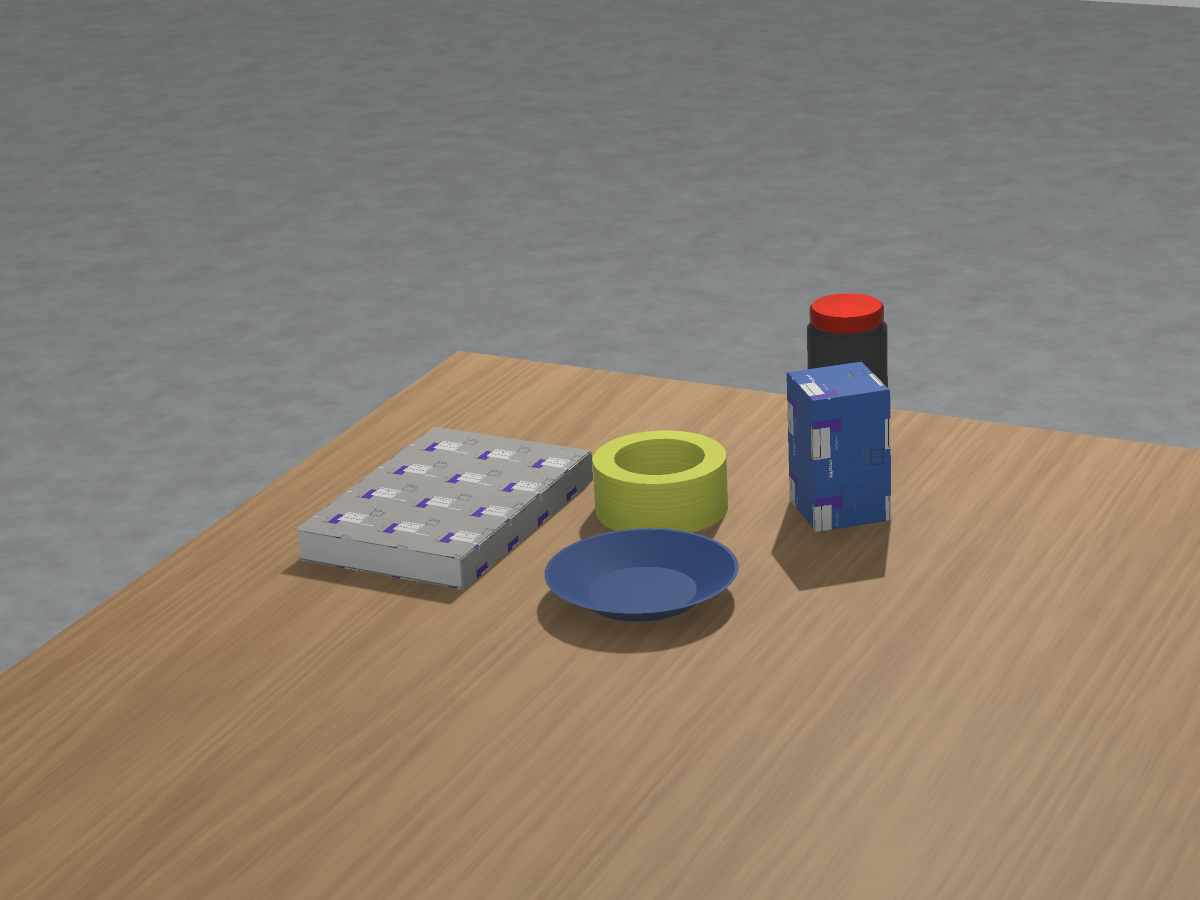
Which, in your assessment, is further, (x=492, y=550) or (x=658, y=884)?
(x=492, y=550)

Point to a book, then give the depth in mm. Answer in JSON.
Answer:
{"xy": [445, 507], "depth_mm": 2184}

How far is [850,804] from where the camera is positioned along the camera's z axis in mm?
1773

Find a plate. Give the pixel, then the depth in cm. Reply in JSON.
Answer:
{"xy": [641, 573], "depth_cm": 210.5}

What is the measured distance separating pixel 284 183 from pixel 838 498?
3575mm

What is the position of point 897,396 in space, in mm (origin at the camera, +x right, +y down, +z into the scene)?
(486, -87, 4324)

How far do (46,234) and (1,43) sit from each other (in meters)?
1.663

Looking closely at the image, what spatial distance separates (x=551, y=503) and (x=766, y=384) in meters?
2.207

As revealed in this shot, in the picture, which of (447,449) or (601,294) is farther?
(601,294)

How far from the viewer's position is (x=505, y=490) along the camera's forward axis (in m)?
2.209

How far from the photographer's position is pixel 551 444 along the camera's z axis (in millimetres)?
2294

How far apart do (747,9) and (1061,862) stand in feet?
17.217

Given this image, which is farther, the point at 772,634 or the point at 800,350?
the point at 800,350

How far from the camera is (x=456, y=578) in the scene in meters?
2.105

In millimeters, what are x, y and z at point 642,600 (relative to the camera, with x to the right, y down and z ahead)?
(33, 117, 2061)

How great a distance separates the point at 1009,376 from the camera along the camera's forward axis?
172.39 inches

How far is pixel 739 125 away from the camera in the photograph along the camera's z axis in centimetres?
580.1

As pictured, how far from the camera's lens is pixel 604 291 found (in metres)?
4.861

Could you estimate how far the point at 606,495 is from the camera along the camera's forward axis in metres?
2.185
